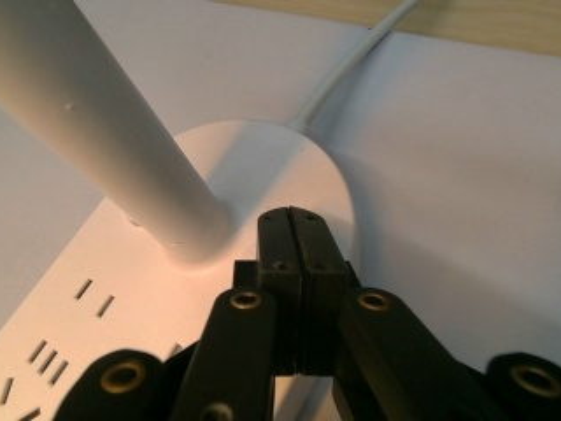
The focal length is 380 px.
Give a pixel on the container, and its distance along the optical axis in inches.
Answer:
I can't find the container in this picture.
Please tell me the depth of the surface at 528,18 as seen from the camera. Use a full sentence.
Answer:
The range from the camera to the surface at 528,18 is 7.8 in.
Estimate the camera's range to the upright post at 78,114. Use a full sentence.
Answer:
The distance from the camera to the upright post at 78,114 is 2.6 in.
